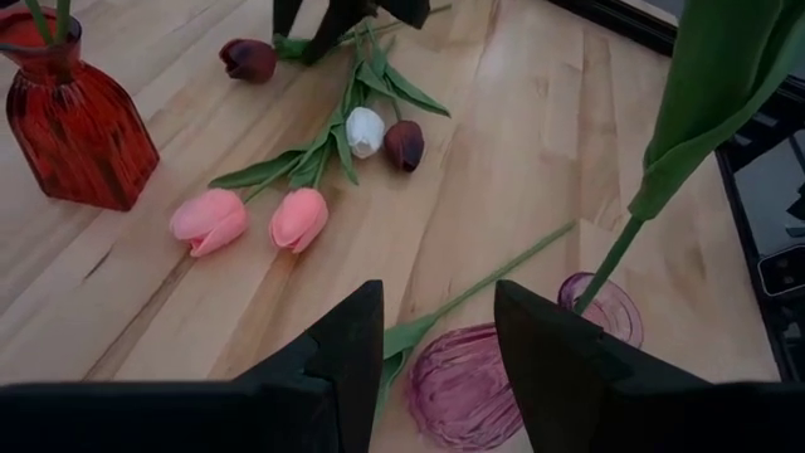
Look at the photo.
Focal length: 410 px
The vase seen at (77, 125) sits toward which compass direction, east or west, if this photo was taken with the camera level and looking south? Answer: East.
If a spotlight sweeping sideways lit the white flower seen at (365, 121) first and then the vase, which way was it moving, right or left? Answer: Left.
